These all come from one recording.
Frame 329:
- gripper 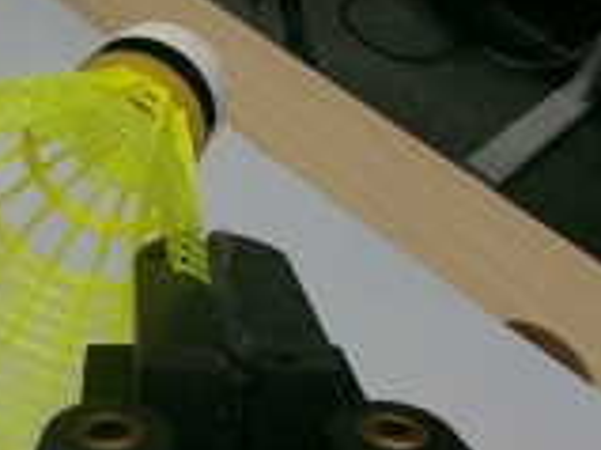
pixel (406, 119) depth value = 154.4 centimetres
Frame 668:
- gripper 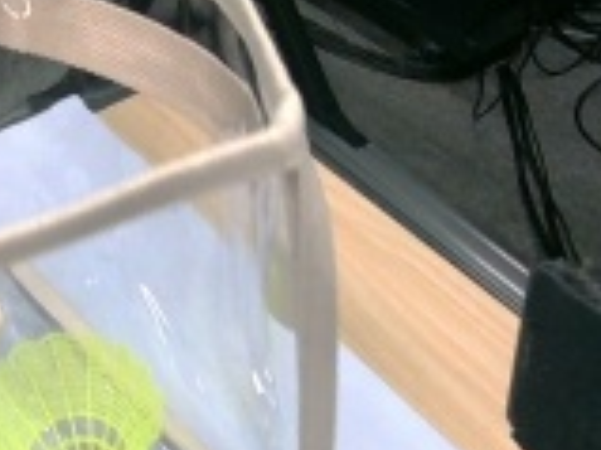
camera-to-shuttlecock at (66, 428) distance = 26.0 centimetres
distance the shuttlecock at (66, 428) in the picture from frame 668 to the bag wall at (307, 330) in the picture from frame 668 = 10.6 centimetres
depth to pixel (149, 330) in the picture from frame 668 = 36.6 centimetres
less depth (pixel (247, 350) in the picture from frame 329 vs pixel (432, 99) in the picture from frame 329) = pixel (247, 350) in the picture from frame 329
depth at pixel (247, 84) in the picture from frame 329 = 44.6 centimetres
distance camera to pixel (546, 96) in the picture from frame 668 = 166.5 centimetres
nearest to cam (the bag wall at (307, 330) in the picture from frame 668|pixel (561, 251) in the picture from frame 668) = the bag wall at (307, 330) in the picture from frame 668
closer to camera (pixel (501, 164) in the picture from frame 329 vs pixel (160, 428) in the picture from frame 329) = pixel (160, 428) in the picture from frame 329
